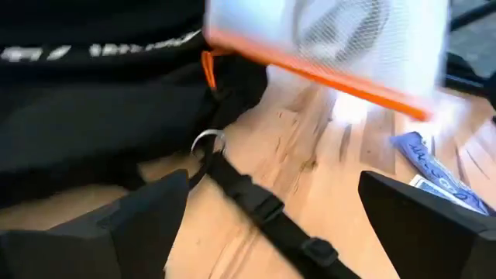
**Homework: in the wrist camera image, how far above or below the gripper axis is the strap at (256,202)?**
0.072 m down

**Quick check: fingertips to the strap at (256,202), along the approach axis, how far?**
0.095 m

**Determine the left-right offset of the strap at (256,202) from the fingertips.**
0.005 m left

